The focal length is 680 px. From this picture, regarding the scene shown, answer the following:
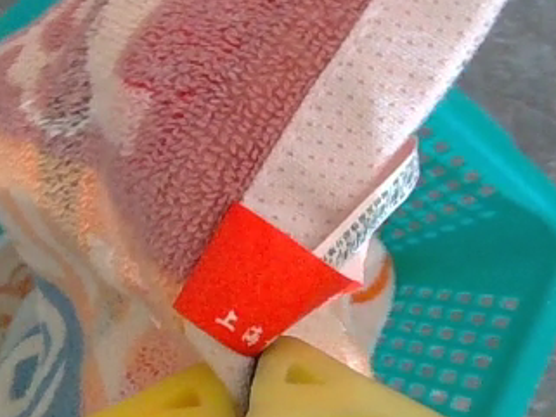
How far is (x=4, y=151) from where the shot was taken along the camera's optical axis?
10.2 cm

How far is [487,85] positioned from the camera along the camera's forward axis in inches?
18.21

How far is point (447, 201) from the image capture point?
351 millimetres

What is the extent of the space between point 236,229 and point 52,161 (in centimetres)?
3.5

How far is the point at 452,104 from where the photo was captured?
313mm

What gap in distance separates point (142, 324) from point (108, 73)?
0.119 feet

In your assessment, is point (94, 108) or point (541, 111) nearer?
point (94, 108)

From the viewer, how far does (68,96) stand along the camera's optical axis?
9.8cm

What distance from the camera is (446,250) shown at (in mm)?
368

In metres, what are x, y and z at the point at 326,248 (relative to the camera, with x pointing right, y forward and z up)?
(0.006, 0.081, -0.004)

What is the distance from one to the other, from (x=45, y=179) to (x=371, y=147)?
0.048 meters

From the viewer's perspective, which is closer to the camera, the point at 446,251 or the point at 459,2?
the point at 459,2

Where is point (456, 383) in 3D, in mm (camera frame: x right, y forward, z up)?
(79, 318, -77)

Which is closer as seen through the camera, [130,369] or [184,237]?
[184,237]

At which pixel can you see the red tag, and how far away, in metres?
(260,293), 0.080 metres

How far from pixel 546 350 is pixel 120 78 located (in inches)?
10.61

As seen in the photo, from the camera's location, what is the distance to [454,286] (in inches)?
14.08

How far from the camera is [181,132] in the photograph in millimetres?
85
